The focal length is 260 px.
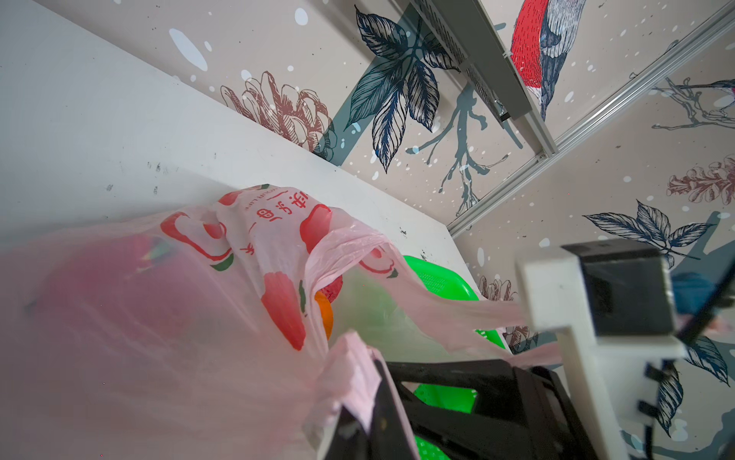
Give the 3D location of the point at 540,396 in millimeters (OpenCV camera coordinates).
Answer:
(90, 82, 132)

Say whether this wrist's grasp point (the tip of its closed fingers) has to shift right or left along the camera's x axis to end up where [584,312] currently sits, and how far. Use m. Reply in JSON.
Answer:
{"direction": "right", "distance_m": 0.084}

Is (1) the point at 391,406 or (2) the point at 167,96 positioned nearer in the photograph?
(1) the point at 391,406

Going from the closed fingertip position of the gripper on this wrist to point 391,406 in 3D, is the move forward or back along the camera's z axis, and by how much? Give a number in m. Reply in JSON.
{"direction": "back", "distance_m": 0.023}

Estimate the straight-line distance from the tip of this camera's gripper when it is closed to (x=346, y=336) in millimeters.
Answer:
14

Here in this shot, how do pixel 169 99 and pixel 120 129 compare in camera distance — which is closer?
pixel 120 129

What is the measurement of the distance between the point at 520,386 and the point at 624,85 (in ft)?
3.27

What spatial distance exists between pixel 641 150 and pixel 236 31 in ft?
3.28

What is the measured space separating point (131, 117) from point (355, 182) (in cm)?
45.4

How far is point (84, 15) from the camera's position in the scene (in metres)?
0.38

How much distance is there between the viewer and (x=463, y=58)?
41.9 centimetres

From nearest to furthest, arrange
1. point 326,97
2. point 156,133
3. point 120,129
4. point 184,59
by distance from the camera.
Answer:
point 120,129 → point 156,133 → point 184,59 → point 326,97

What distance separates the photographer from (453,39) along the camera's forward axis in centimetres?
39.0

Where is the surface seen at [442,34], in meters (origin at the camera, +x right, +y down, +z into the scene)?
(0.114, -0.265, 0.387)

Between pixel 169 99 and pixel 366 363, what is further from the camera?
pixel 169 99

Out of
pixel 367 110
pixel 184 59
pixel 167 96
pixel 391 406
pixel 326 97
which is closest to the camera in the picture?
pixel 391 406

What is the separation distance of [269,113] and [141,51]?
0.21m

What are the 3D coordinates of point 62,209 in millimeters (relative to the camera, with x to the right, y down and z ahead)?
(-283, -13, 240)

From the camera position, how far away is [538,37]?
1.947 feet

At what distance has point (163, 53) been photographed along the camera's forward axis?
0.43 m

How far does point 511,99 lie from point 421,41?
214 mm

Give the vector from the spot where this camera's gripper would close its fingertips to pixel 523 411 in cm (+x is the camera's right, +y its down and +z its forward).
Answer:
(7.5, 3.2, 2.8)

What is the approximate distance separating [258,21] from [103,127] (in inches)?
11.24

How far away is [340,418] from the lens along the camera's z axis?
67mm

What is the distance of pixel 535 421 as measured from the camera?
116 millimetres

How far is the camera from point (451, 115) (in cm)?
68.8

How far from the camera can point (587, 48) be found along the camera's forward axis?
0.64m
